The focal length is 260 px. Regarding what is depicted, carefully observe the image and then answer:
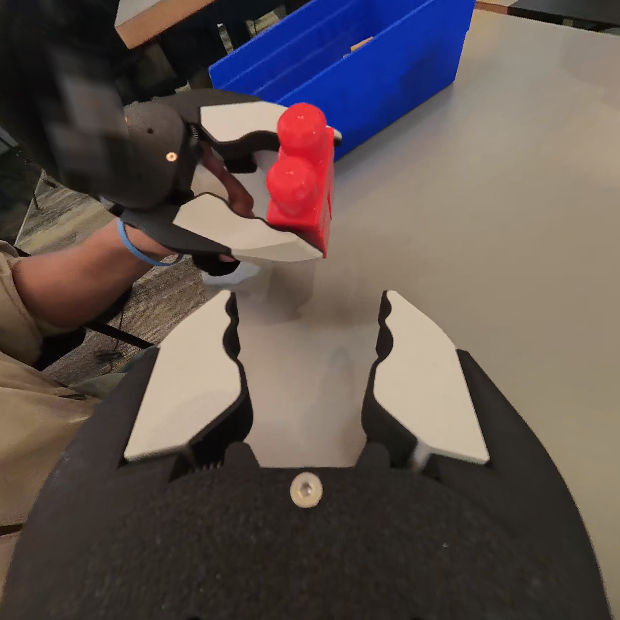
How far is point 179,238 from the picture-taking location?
158 mm

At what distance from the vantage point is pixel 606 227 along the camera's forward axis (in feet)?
0.702

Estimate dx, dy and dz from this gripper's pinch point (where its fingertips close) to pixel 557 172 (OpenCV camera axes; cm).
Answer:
(23.9, -12.3, 10.7)

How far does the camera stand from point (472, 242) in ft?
0.796

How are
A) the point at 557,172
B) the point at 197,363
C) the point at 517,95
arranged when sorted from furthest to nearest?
1. the point at 517,95
2. the point at 557,172
3. the point at 197,363

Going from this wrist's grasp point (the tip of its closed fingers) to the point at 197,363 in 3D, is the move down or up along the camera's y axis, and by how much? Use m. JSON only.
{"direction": "down", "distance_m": 0.026}

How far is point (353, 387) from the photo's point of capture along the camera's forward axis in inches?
8.37

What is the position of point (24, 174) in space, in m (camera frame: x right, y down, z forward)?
(-3.244, -1.537, 2.951)

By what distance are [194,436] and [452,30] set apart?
1.557 feet

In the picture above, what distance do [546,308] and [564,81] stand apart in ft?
1.016

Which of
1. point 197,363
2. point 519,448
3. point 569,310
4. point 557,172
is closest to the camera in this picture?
point 519,448

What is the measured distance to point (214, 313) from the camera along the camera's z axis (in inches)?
4.11

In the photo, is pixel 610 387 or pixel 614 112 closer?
pixel 610 387

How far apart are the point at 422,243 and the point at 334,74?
0.198m

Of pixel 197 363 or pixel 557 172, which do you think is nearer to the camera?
pixel 197 363

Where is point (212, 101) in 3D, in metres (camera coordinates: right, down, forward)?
(-0.064, -0.136, 0.169)

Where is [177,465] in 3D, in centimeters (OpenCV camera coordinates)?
(-2.9, 3.4, 5.7)

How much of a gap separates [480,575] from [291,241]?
0.483 feet

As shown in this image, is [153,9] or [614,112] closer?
[614,112]

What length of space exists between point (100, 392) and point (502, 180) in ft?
1.924

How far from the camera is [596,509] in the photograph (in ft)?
0.474

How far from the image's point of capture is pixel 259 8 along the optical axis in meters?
0.537

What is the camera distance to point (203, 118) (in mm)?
168

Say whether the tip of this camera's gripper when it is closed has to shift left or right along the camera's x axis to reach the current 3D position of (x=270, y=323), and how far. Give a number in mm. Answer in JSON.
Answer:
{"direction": "left", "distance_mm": 40}

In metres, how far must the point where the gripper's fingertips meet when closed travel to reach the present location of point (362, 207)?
0.204

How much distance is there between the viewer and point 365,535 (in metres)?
0.043

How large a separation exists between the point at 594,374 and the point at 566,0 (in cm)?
56.3
